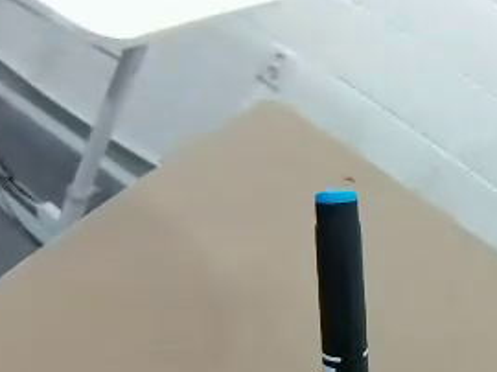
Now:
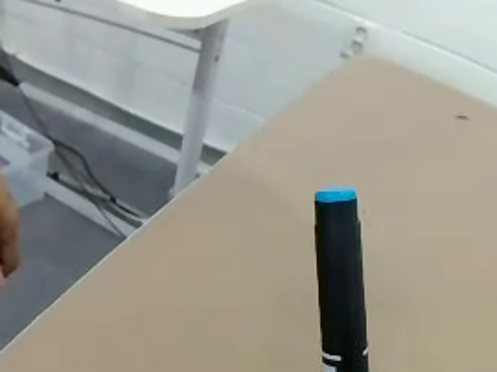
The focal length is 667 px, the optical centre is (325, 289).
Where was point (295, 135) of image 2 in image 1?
[192, 177]
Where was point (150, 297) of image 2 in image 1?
[38, 320]
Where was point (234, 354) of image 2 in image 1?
out of view
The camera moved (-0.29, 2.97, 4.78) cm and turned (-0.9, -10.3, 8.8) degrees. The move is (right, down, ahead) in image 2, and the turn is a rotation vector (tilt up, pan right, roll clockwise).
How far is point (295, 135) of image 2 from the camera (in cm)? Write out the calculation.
Same point in image 1: (192, 177)
Lens distortion: small
Corrected for the turn = (192, 177) rotated by (0.9, 10.3, -8.8) degrees = (297, 181)
Shift in y = 181 − 135 = 46 px
Pixels from centre = 181 − 289 = -108 px
Depth = (focal length × move down − pixels from centre × move ahead) ÷ shift = (667 × 2.97 − (-108) × 4.78) ÷ 46 = (1980.99 − (-516.24)) ÷ 46 = 2497.23 ÷ 46 = 54.3 cm
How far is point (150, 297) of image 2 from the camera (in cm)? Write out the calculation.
Same point in image 1: (38, 320)
Lens distortion: too large to triangulate
Depth ≈ 36.6 cm
